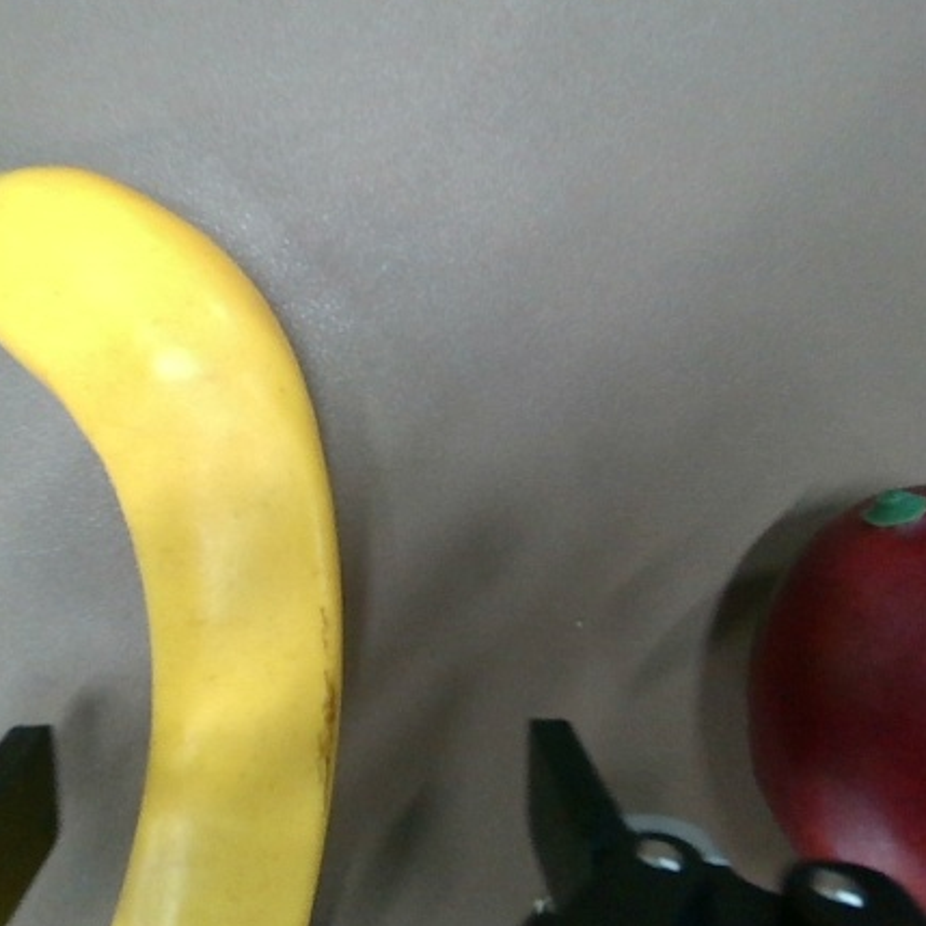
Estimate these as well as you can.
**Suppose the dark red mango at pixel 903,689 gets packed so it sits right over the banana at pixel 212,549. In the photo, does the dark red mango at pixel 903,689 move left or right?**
left

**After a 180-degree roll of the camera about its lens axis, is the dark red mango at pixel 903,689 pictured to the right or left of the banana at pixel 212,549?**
left

